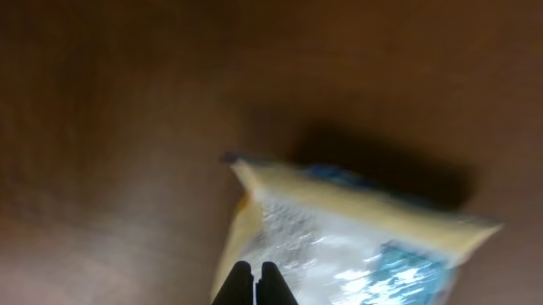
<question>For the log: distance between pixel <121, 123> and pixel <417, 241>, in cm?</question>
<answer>21 centimeters</answer>
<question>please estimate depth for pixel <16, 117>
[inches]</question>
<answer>11 inches</answer>
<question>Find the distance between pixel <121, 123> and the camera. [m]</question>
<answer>0.25 meters</answer>
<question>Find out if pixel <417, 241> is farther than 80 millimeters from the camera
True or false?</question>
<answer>True</answer>
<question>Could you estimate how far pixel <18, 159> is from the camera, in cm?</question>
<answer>29 centimeters</answer>
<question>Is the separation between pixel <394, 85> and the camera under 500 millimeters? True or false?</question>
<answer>True</answer>
